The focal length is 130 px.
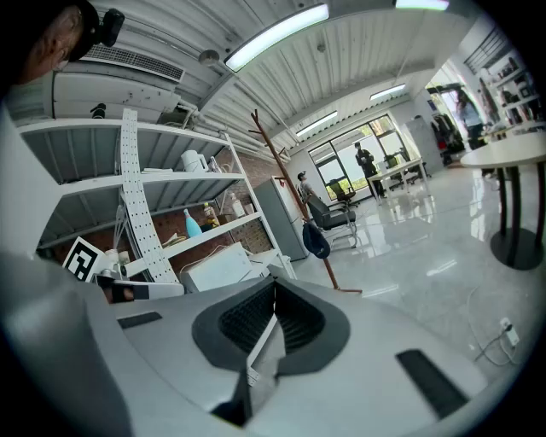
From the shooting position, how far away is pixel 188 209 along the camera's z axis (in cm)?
131.1

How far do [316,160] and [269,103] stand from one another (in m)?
2.906

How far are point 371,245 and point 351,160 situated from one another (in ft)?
12.067

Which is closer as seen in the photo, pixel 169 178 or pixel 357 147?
pixel 169 178

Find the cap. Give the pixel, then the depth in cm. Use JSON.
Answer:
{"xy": [316, 241], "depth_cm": 76.7}

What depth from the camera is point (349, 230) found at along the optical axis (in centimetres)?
233.4

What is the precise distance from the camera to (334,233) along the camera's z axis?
8.386 feet

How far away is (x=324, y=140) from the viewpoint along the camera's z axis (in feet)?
13.565

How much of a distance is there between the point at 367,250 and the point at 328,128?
171.35 inches

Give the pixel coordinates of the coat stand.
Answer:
[287,182]

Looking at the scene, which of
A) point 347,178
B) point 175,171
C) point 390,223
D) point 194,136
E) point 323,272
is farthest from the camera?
point 347,178

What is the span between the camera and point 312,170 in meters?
4.486

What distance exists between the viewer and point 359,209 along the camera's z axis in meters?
3.228

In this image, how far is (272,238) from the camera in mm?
1311

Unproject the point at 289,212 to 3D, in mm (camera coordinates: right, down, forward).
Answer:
(257, -57, 2088)

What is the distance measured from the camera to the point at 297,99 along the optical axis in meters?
2.164

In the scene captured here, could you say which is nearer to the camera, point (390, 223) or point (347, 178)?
point (390, 223)

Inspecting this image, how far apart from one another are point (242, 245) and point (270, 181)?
1.104 m

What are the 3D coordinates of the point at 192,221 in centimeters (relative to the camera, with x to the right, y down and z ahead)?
(-51.2, 3.7, 73.1)
